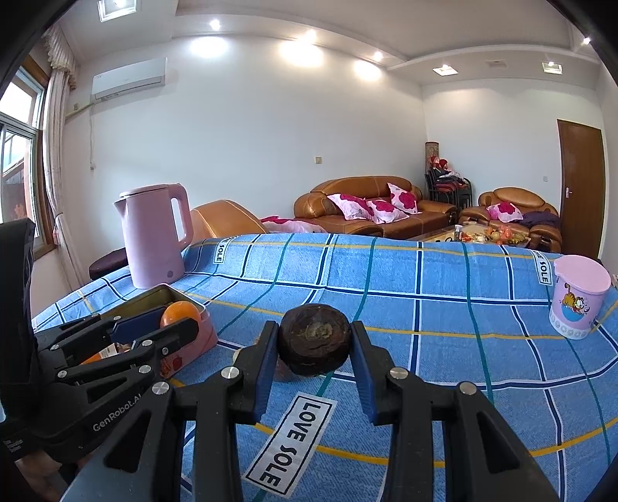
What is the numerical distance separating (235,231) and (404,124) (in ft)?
11.80

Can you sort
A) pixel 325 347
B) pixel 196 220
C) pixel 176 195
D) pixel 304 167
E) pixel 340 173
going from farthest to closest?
pixel 340 173, pixel 304 167, pixel 196 220, pixel 176 195, pixel 325 347

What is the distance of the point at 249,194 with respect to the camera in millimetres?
2337

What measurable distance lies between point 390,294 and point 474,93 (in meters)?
4.55

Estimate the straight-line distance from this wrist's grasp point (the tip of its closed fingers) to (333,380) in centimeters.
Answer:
10.4

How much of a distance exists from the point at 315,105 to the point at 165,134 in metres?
1.77

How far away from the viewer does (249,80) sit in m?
1.93

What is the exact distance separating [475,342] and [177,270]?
55.6cm

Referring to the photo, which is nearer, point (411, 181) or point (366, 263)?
point (366, 263)

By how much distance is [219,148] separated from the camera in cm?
202.1

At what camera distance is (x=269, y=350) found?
96mm

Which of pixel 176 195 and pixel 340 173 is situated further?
pixel 340 173

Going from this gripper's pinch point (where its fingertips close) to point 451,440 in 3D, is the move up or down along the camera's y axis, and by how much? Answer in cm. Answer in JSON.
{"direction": "down", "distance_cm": 1.9}

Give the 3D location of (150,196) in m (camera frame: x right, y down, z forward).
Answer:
(-0.329, -0.142, 0.387)

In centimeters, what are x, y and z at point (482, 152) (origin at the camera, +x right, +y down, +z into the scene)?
(281.6, -187.5, 283.6)

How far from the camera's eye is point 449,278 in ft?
1.01

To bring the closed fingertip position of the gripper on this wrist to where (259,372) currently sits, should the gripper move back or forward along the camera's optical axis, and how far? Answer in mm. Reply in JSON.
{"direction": "back", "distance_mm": 49}

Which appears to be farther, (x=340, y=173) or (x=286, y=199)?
(x=340, y=173)

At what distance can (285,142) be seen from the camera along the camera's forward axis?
2.37m

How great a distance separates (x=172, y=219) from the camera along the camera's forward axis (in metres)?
0.46

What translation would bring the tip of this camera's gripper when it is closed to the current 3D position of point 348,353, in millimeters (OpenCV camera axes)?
(17, 5, -22)

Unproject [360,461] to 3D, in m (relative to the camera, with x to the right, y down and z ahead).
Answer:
(0.034, 0.138, 0.123)

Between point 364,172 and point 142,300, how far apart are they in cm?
321.4

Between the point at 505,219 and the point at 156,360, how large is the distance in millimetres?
3360

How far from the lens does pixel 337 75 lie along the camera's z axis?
2419 mm

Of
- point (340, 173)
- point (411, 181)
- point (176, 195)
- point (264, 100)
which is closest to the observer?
point (176, 195)

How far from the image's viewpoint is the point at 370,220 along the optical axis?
225.6cm
